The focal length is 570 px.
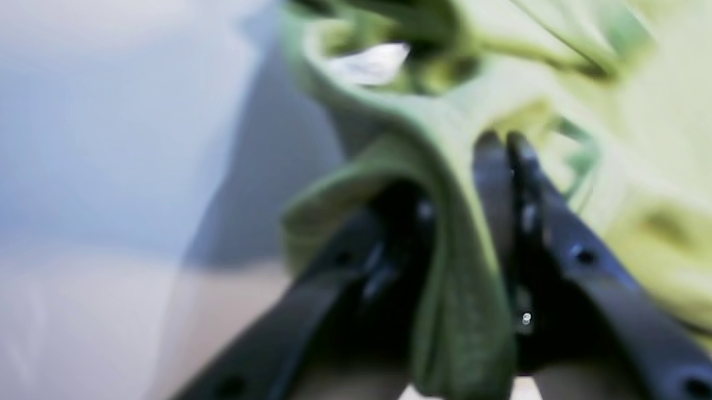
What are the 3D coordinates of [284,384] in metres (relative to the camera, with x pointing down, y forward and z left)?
(0.021, 0.067, 0.008)

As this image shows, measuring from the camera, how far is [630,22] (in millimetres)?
291

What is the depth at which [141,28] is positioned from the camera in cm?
28.0

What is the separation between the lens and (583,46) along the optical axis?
10.69 inches

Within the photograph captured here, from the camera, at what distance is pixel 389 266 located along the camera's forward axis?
90mm

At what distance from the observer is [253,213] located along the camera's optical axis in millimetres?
273

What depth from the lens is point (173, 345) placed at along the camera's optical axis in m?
0.262

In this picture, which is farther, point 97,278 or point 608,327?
point 97,278

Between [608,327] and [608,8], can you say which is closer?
[608,327]

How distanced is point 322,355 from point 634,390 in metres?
0.038

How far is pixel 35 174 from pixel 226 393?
23.1cm

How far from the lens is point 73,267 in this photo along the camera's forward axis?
262 mm

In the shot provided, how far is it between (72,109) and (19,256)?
0.211 ft

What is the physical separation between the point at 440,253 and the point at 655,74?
25.5cm

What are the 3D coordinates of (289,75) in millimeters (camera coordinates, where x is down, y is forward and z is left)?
(-59, 281, 30)

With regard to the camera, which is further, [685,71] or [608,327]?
[685,71]

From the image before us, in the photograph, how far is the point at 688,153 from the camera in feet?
0.921

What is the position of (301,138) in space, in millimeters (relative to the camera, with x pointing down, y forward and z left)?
(-29, 278, 24)

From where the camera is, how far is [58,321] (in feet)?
0.845

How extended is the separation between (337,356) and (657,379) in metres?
0.041

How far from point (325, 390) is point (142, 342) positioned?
20.7 centimetres
